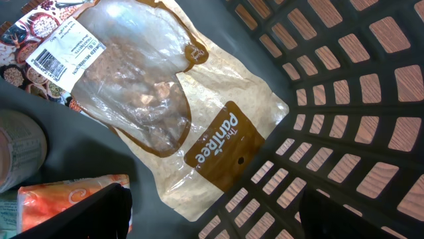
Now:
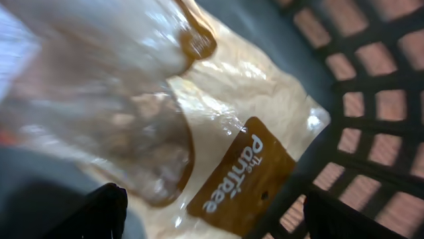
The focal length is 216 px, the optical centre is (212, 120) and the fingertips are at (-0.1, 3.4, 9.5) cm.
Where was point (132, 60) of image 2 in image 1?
[155, 61]
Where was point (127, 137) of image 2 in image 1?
[148, 109]
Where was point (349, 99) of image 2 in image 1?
[299, 94]
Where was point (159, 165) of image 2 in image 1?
[168, 128]
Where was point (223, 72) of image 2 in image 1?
[212, 72]
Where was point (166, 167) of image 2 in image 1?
[173, 129]
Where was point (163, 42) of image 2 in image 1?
[174, 52]
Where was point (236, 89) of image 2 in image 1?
[220, 83]
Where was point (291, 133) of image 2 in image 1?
[259, 117]
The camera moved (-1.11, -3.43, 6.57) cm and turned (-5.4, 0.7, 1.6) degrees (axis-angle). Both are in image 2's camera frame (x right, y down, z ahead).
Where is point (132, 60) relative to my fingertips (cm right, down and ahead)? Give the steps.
Same point in image 1: (155, 61)
Lens distortion: small
With the camera's turn undone = (155, 61) rotated by (5.4, -0.7, -1.6) degrees = (148, 40)
Disparity in y = 40 - 60 = -20 px
Pixels from centre = 40 - 120 = -80 px
Depth = (focal length * move down - pixels from centre * move ahead) / disparity = (216 * (-3.43) - (-80) * 6.57) / (-20) = (-740.88 - (-525.6)) / (-20) = -215.28 / (-20) = 10.8 cm
Right of the camera = (x - centre x) * depth / focal length = (132 - 212) * 10.8 / 216 = -4.0 cm
Down from the camera = (y - centre y) * depth / focal length = (60 - 120) * 10.8 / 216 = -3.0 cm
From the fingertips = (right, down, depth) - fingertips = (-4.0, -3.0, 10.8) - (-0.1, 3.4, 9.5) = (-3.9, -6.4, 1.3) cm
Between the fingers? no
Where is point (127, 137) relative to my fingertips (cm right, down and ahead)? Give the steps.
Same point in image 1: (148, 109)
Lens distortion: small
With the camera's turn undone = (148, 109) rotated by (5.4, -0.7, -1.6) degrees = (144, 90)
Disparity in y = 90 - 137 = -47 px
Pixels from centre = 90 - 120 = -30 px
Depth = (focal length * move down - pixels from centre * move ahead) / disparity = (216 * (-3.43) - (-30) * 6.57) / (-47) = (-740.88 - (-197.1)) / (-47) = -543.78 / (-47) = 11.6 cm
Right of the camera = (x - centre x) * depth / focal length = (127 - 212) * 11.6 / 216 = -4.6 cm
Down from the camera = (y - centre y) * depth / focal length = (137 - 120) * 11.6 / 216 = 0.9 cm
From the fingertips = (right, down, depth) - fingertips = (-4.6, 0.9, 11.6) - (-0.1, 3.4, 9.5) = (-4.5, -2.5, 2.1) cm
Between the fingers? no
